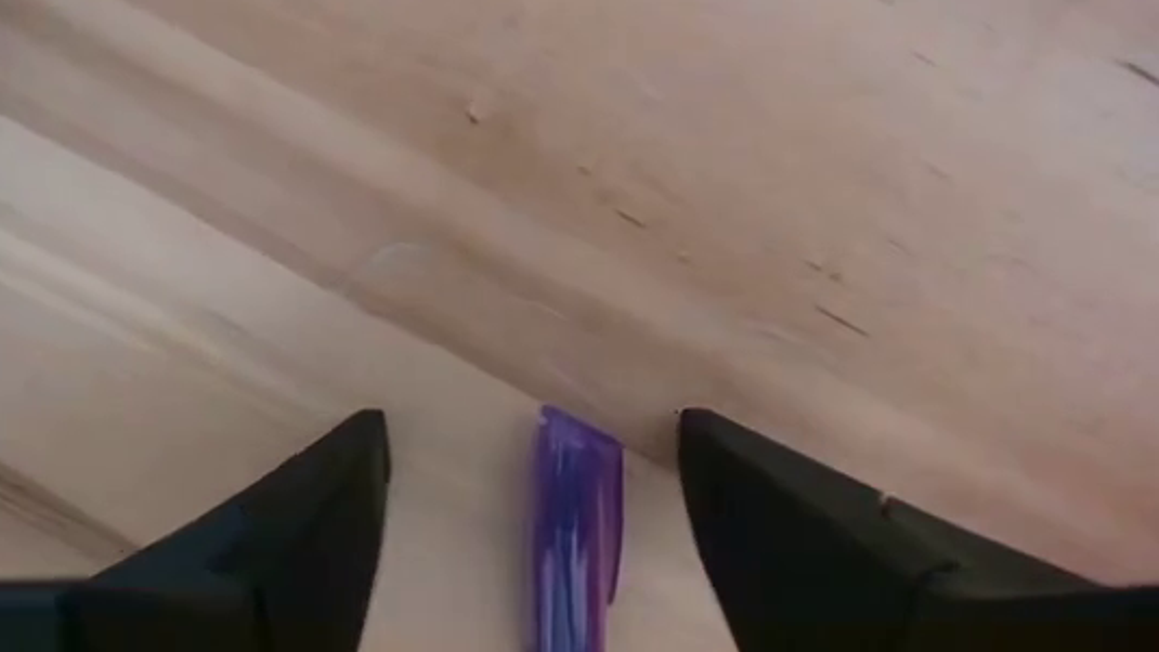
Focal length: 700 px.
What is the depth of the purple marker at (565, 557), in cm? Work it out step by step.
True span ~ 1.4 cm
Endpoints: (531, 557), (618, 557)
Apparent span = 618 - 531 = 87 px
Distance from the camera = focal length * true span / apparent span = 700 * 1.4 / 87 = 11.3 cm
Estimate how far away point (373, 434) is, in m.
0.096
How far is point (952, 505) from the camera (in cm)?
11.6
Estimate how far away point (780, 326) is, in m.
0.110
